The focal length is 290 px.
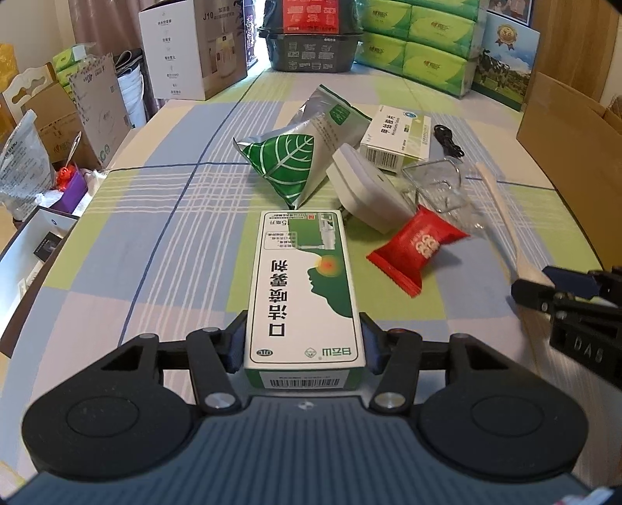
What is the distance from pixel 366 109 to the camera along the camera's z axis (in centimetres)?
38.9

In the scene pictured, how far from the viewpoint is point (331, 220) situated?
18.8 centimetres

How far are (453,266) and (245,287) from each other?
15.9cm

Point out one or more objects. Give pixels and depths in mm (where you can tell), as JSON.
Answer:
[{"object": "green-and-white throat spray box", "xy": [305, 288], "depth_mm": 152}, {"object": "checked tablecloth", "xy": [156, 241], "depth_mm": 225}, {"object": "black cable", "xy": [449, 140]}, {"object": "leaf-printed foil pouch", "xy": [284, 163], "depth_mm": 246}, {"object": "white medicine box", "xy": [397, 140], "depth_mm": 283}, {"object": "red snack packet", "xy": [418, 249], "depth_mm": 186}]

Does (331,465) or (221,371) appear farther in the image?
(221,371)

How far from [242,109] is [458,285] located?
0.365 m

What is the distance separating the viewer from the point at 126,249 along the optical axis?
219 millimetres

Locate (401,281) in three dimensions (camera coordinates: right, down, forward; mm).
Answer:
(67, 23, 195)

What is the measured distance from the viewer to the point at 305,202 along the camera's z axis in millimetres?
256

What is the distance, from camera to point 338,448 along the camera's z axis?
4.6 centimetres

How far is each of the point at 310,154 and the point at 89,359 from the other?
0.249 meters

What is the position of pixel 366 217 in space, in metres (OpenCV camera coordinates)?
(0.043, -0.022, 0.205)

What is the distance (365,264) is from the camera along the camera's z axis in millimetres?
210

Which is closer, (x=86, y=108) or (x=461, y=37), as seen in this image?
(x=461, y=37)

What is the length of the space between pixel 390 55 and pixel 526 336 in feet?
1.886

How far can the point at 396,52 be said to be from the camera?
479 mm

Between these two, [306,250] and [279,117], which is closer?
[306,250]

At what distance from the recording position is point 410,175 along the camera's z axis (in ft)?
0.856
